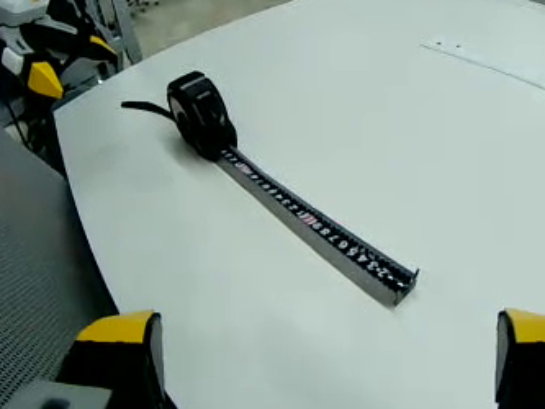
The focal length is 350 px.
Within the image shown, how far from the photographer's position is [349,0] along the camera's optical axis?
737 millimetres

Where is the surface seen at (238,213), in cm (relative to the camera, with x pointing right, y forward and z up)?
(-3.2, 32.0, -0.9)

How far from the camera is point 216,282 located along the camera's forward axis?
27.5cm

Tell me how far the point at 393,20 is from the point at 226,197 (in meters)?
0.538

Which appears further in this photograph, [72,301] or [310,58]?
[310,58]

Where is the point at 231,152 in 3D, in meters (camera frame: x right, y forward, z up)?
(-0.045, 0.371, 0.055)

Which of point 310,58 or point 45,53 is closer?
point 45,53

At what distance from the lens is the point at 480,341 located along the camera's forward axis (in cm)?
19.6

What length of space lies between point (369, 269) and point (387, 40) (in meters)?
0.465

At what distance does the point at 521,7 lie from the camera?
24.88 inches

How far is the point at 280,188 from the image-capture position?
322 millimetres

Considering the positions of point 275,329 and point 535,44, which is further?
point 535,44

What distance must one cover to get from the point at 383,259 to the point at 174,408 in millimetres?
191

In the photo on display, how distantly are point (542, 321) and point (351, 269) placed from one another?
0.562ft

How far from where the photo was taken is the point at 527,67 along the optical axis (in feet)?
1.360

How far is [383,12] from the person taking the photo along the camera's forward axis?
25.43 inches

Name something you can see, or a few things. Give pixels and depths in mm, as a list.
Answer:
- case (197, 108): 345 mm

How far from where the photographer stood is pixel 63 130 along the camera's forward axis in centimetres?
51.5
